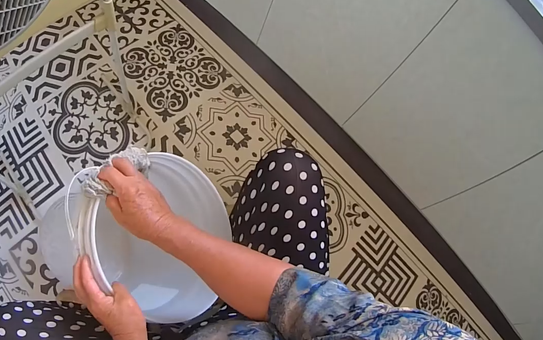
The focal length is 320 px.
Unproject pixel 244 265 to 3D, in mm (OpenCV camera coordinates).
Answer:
(-32, 120, 383)

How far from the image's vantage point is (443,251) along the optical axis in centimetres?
102.4

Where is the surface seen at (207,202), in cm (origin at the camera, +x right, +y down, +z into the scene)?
(-12.6, 6.6, 62.5)

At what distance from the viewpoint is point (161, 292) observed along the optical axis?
598 mm

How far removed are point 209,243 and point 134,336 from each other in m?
0.170

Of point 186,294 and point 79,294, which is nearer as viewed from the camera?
point 79,294

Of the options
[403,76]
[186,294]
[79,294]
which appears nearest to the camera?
[79,294]

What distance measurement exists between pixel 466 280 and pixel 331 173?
0.712 m

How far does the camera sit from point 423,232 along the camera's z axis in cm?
103.8

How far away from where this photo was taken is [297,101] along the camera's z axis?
1.089 meters

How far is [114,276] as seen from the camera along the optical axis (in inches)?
27.97

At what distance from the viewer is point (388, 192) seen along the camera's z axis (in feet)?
3.448

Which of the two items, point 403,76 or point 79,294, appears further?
point 403,76

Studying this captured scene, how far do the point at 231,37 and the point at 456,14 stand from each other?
81.6 cm

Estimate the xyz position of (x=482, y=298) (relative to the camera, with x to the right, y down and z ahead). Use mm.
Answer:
(854, 554, 998)

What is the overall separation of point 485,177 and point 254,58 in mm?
889

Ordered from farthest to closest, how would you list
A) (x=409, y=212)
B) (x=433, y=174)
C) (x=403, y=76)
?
(x=409, y=212) → (x=433, y=174) → (x=403, y=76)

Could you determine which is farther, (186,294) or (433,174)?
(433,174)

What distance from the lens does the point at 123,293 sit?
0.379 meters

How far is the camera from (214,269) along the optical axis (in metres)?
0.388

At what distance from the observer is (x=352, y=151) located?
1072 millimetres

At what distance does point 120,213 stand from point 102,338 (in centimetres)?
23.7

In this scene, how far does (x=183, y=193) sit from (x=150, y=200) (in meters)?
0.238
